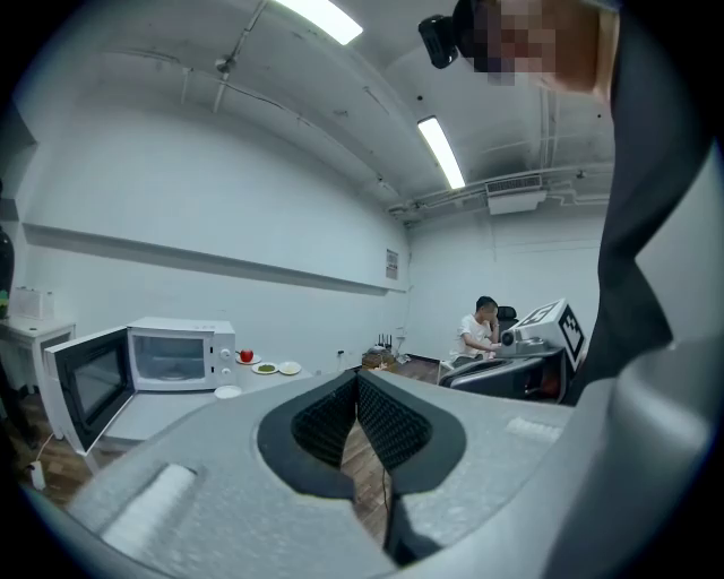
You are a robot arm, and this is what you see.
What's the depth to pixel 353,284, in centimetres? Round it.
263 centimetres.

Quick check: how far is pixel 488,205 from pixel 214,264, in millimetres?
Somewhere around 4211 millimetres.

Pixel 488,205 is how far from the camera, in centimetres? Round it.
Roughly 258 centimetres from the viewpoint.

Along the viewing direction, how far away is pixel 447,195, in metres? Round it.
Roughly 2.66 metres from the viewpoint.

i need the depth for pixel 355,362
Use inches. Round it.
106 inches or so.

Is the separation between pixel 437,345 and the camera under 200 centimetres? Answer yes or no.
no

